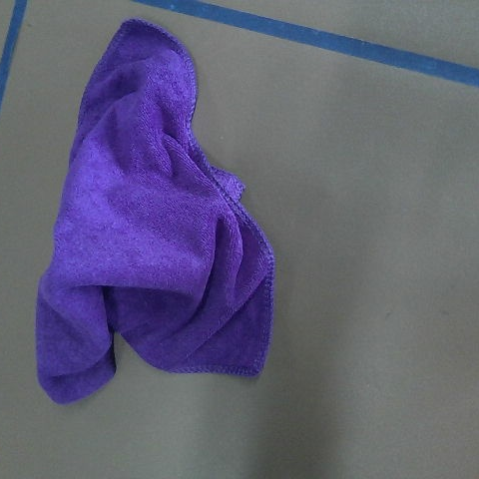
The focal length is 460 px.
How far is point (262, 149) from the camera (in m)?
0.297
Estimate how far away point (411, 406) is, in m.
0.287
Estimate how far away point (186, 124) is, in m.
0.296
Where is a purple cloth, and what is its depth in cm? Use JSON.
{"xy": [163, 261], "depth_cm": 25.2}
